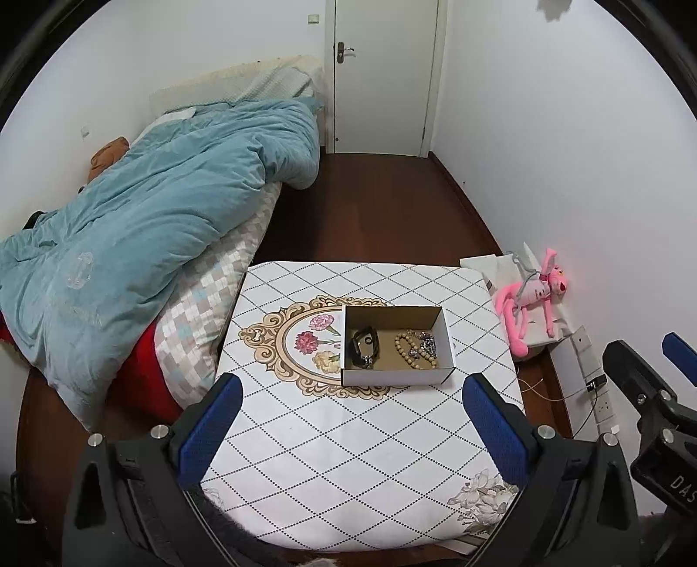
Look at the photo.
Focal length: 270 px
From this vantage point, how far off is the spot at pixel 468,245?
138.4 centimetres from the camera.
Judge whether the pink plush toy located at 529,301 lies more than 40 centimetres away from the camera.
yes
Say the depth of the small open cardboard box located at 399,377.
The camera is 40.1 centimetres from the small open cardboard box located at 399,377.
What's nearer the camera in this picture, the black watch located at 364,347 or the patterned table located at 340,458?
The patterned table is closest.
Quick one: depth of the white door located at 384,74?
The camera is 156.3 centimetres from the white door located at 384,74.
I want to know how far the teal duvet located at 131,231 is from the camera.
It's about 39.0 centimetres away.
